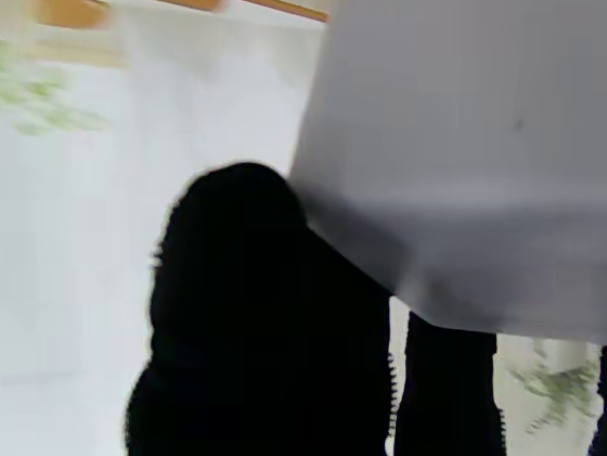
**Question:** which of pixel [233, 23] and pixel [438, 51] does the camera see from farther away
**Answer:** Pixel [233, 23]

**Question:** Please tell me the depth of the scraper at pixel [562, 143] as seen from the camera. Report lengths in cm.
**Answer:** 6.4 cm

**Question:** dist pixel [488, 122] to the scraper at pixel [562, 143], in cm?
**Answer:** 0.9 cm

**Question:** Report the point-to-point distance between pixel [184, 175] and pixel [233, 23]. Report lengths in cm.
**Answer:** 11.5 cm

**Question:** What's the range from the camera to pixel [104, 141], in cm?
**Answer:** 38.0 cm

**Question:** Not the pixel distance, the real one: how far is pixel [104, 141] from pixel [3, 321], in cm?
**Answer:** 11.2 cm

